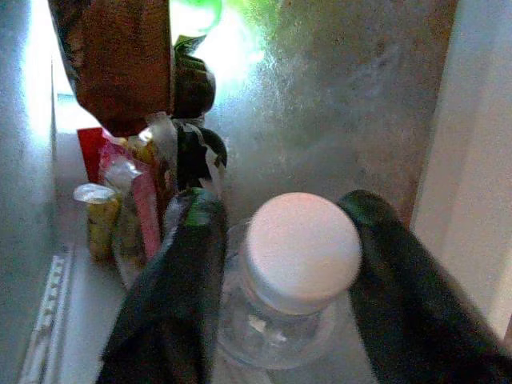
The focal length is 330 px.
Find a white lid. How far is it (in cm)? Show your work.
Pixel: (301, 250)
Endpoints: (254, 290), (345, 213)
Apparent span = √((345 − 254)² + (290 − 213)²) = 119 px
True span ≈ 3.0 cm
Distance from the camera = focal length × true span / apparent span = 330 × 3.0 / 119 = 8.3 cm
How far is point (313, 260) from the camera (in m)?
0.08
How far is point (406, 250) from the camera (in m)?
0.07
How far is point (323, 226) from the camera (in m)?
0.08
